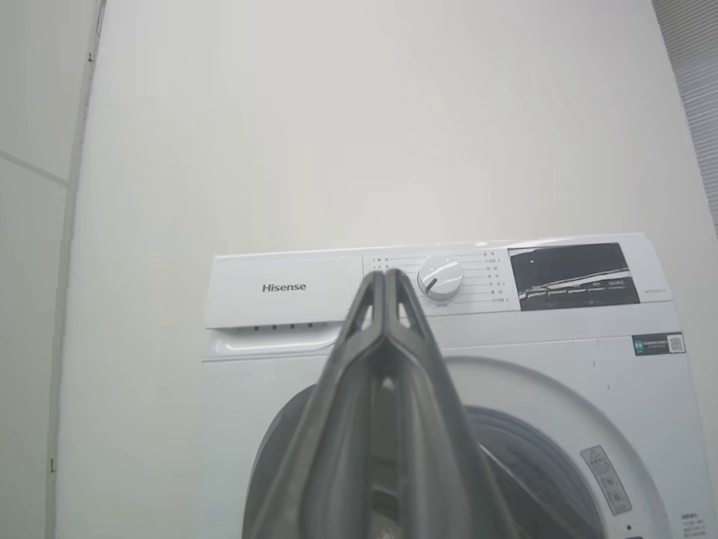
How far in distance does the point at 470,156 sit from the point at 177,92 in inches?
35.27

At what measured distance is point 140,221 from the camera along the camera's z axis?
3.500 feet

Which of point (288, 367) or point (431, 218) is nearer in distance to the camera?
point (288, 367)

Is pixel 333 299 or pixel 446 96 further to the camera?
pixel 446 96

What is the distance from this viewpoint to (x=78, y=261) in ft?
3.437

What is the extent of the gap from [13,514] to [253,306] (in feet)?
3.290

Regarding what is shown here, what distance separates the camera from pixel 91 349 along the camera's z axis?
104.0 centimetres

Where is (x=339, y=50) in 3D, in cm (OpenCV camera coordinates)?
(-6.4, -68.1, 112.7)

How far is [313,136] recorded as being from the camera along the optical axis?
108.0 cm

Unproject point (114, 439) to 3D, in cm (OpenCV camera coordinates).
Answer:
(-64.2, 44.7, 101.5)

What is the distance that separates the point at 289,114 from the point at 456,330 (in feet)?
2.941

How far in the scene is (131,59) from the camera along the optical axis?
1151mm

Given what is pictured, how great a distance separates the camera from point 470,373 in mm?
449

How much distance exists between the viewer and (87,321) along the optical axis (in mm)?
1045

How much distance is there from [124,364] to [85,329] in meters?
0.145

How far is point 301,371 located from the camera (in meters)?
0.458

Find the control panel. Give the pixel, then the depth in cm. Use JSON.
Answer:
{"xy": [291, 289], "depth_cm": 48.4}
